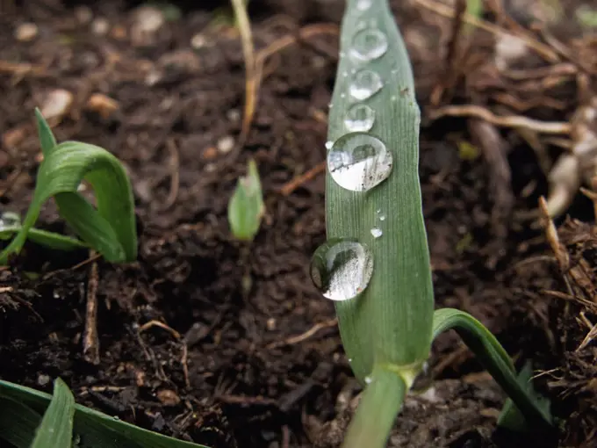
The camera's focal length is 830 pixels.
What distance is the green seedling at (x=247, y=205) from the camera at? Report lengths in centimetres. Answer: 7.6 centimetres.
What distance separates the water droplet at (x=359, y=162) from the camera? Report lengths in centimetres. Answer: 6.1 centimetres.
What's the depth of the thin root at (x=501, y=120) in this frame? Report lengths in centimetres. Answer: 8.7 centimetres.
